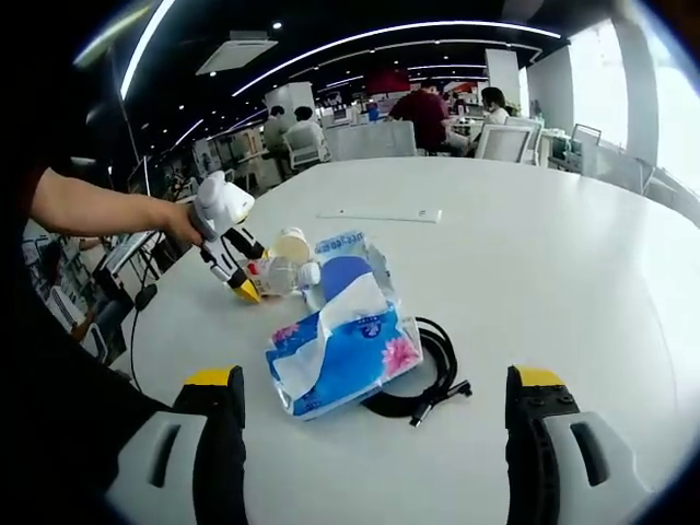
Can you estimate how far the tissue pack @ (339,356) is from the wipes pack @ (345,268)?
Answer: I get 0.176 metres.
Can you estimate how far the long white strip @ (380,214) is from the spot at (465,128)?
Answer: I get 2.844 metres.
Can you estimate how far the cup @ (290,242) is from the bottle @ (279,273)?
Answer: I get 0.072 metres.
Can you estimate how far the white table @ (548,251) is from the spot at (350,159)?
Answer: I get 1.248 metres.
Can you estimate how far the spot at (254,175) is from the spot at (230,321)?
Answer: I get 4.695 metres.
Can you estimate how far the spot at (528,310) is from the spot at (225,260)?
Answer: I get 0.425 metres.
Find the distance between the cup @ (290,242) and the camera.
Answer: Close to 0.373 metres.
